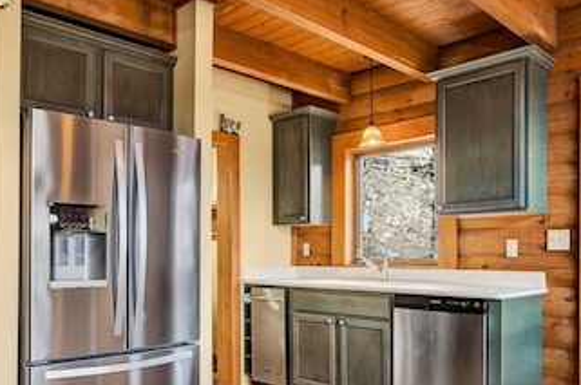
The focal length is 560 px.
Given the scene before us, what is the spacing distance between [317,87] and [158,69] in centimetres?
154

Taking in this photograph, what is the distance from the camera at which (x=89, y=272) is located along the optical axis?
270 centimetres

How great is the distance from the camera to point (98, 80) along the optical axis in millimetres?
3083

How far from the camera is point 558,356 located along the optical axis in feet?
11.0

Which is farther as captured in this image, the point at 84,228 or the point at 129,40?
the point at 129,40

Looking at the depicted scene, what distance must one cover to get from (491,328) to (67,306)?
7.12 ft

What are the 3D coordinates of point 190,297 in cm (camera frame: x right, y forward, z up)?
(-54, 300, -57)

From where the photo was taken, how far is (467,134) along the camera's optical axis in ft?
11.7

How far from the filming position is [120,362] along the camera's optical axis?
267cm

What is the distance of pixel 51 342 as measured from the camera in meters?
2.47

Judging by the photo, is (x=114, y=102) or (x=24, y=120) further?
(x=114, y=102)

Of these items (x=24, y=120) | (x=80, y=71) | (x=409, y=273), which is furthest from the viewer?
(x=409, y=273)

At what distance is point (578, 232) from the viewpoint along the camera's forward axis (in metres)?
3.33

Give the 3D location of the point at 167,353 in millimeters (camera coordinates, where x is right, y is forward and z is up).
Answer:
(-640, 2862, -841)

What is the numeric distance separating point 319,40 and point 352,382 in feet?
7.80

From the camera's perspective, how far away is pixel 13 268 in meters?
2.48

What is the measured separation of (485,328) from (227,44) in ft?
8.08

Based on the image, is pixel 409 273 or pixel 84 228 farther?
pixel 409 273

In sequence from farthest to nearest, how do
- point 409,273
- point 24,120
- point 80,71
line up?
point 409,273 → point 80,71 → point 24,120

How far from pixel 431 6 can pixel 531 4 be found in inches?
22.0

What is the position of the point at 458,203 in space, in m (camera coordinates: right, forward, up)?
(1.06, 3.55, -0.08)

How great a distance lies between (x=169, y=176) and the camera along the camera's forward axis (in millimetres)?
2953

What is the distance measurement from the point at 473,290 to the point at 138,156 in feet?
6.54
